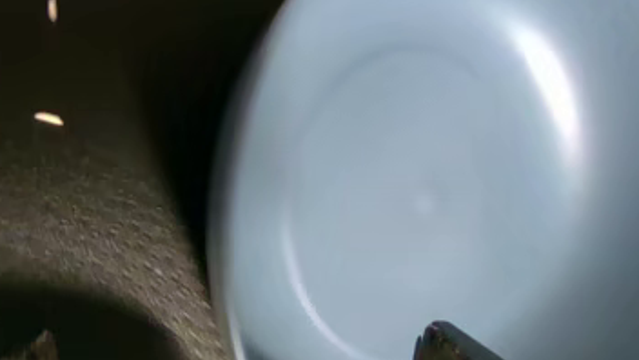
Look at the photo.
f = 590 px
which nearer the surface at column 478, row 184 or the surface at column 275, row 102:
surface at column 275, row 102
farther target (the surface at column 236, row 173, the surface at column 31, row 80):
surface at column 236, row 173
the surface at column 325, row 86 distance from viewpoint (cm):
20
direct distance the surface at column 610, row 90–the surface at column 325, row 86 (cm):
12
